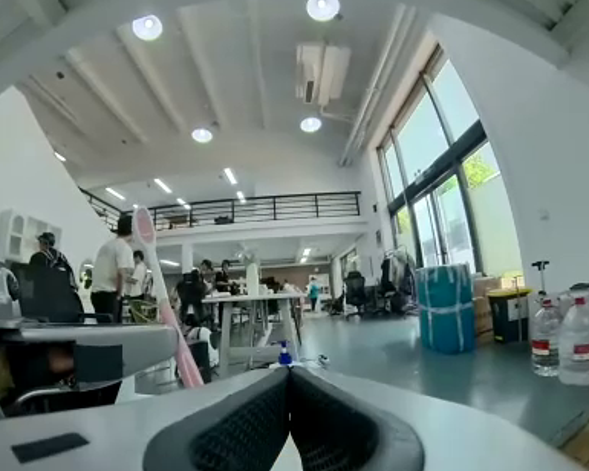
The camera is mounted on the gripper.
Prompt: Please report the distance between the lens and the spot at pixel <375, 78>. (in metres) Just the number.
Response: 3.85

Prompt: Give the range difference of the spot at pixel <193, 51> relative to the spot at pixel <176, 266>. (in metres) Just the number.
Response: -3.21

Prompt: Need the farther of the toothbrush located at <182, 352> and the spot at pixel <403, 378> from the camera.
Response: spot at pixel <403, 378>

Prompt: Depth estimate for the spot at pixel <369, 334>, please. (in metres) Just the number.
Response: 3.25

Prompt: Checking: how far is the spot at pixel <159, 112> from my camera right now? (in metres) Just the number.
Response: 5.70

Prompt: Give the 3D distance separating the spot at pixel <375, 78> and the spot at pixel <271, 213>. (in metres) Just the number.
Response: 4.10

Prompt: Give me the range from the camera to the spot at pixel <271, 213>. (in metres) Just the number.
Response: 6.42

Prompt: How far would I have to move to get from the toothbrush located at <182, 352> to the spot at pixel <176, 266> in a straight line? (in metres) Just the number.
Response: 8.18

